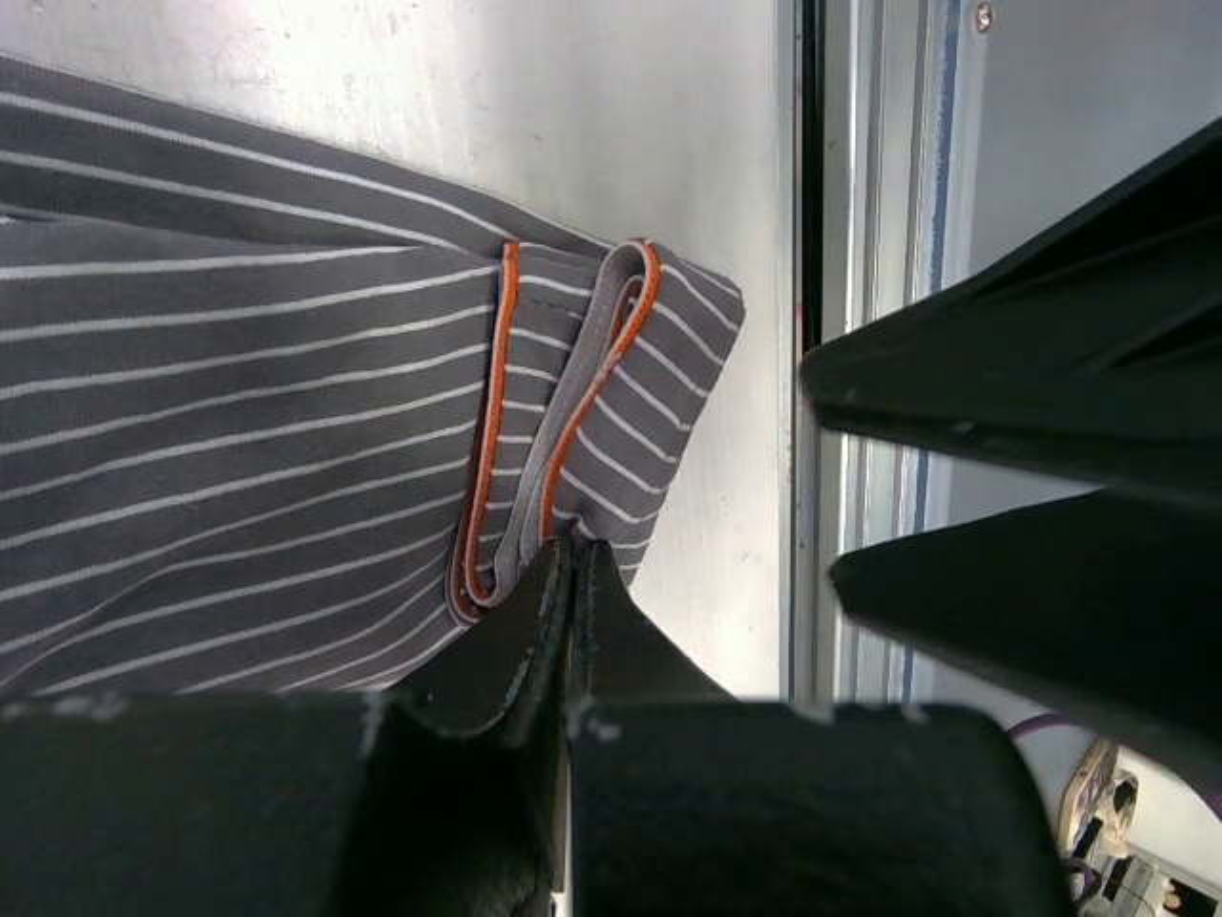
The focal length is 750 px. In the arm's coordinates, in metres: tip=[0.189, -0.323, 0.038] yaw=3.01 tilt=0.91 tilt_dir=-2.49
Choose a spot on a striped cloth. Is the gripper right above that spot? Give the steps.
Striped cloth: pixel (316, 383)
Going straight down, the gripper lands at: (517, 522)
Gap right in the picture ~ -0.042 m
Gap up in the picture ~ 0.037 m
Picture right, in the arm's axes = (cos(yaw), sin(yaw)) = (cos(3.01), sin(3.01)) = (-0.991, 0.131)
Picture up, in the arm's axes = (-sin(yaw), cos(yaw)) = (-0.131, -0.991)
Move = gap right * picture right + gap up * picture up = -0.042 * (-0.991, 0.131) + 0.037 * (-0.131, -0.991) = (0.037, -0.042) m
Goal = tip + move = (0.189, -0.323) + (0.037, -0.042) = (0.226, -0.365) m
Distance to move = sqrt(0.037**2 + (-0.042)**2) = 0.056 m
Lined up (within 0.02 m)? 0.056 >= 0.02, so no
